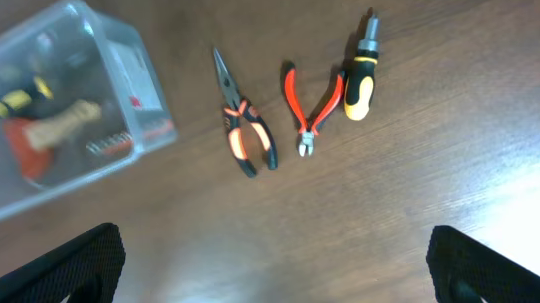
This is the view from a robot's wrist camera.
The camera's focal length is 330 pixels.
Does the right half of the photo contain more or less of the yellow-black handle at pixel x=361, y=83 than the left half?
(A) less (B) more
B
Suppose I mirror this picture across its horizontal axis. Would the wooden handle at pixel x=48, y=131 then appear on the right or left?
(A) left (B) right
A
A gripper sweeps horizontally across the image from the right edge to the left edge. Which does it pass first, the yellow-black handle at pixel x=361, y=83 or the wooden handle at pixel x=48, y=131?
(A) the yellow-black handle (B) the wooden handle
A
Suppose the container at pixel x=70, y=57 gets nudged to the right in the picture; would it end up more centred?
(A) no (B) yes
B
